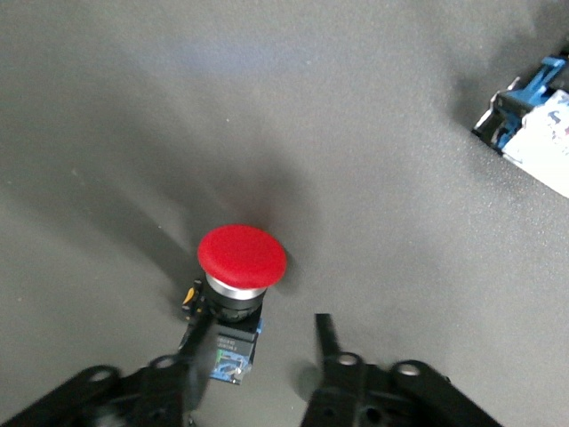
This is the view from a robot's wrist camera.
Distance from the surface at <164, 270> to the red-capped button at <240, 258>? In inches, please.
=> 2.4 inches
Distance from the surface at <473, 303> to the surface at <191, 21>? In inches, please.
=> 7.3 inches
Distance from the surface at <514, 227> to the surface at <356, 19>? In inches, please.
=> 4.5 inches
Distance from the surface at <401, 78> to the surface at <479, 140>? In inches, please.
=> 1.7 inches
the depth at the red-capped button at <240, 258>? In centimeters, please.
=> 14.5 centimeters
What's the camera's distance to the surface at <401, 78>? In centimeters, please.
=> 13.2 centimeters
